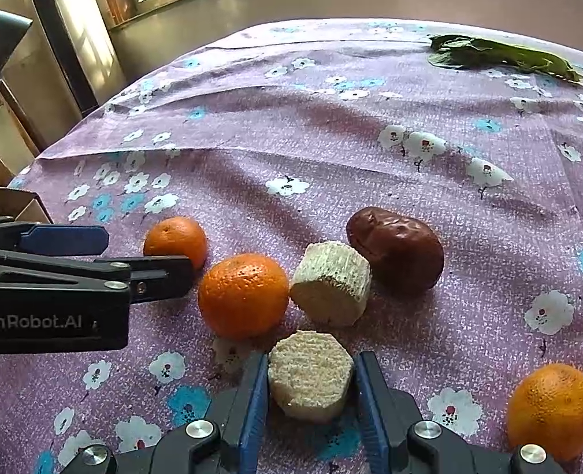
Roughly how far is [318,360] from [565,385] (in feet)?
0.271

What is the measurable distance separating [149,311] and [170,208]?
0.080 metres

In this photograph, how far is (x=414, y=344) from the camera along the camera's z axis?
126 millimetres

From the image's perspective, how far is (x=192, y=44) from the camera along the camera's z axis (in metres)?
1.529

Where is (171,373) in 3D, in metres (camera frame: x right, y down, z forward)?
(-0.053, 0.058, 0.139)

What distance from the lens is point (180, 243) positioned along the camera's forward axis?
6.47 inches

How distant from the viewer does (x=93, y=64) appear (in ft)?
4.966

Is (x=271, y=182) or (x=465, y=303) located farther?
(x=271, y=182)

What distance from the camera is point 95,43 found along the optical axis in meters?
1.482

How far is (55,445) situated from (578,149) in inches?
14.25

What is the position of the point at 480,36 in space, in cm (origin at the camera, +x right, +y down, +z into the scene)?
(25.9, -29.1, 39.0)

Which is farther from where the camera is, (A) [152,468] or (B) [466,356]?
(B) [466,356]

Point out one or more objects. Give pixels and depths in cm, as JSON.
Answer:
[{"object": "tablecloth", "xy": [516, 229], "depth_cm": 14.9}, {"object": "pale chunk", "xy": [311, 382], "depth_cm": 10.9}]

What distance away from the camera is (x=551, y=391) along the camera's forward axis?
0.077 m

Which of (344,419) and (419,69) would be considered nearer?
(344,419)

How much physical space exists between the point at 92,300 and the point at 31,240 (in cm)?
10.8

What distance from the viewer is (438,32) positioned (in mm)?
423

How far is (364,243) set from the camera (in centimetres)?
14.1
